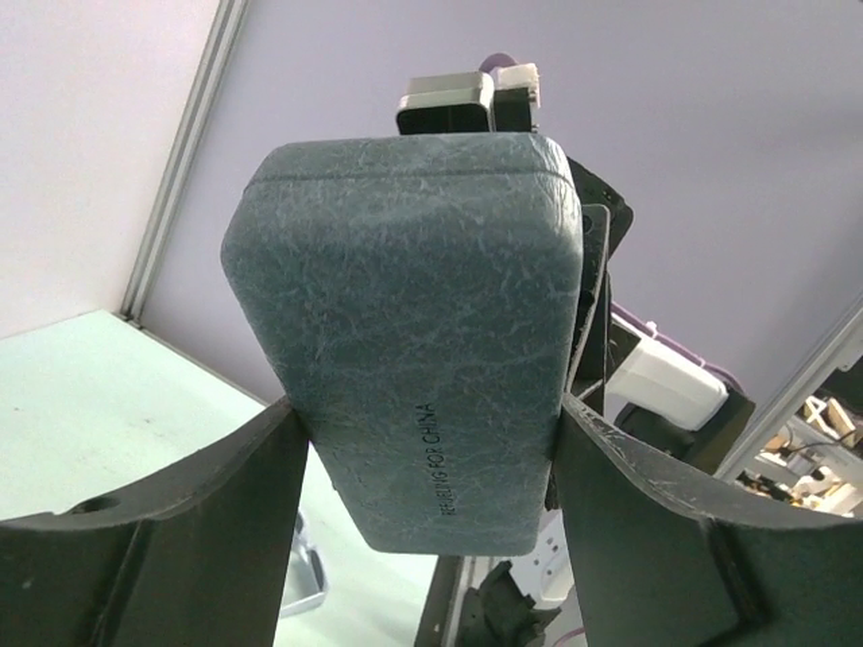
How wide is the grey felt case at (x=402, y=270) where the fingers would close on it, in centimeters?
6.6 centimeters or so.
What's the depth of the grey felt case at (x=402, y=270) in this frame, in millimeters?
It's about 98 millimeters away.
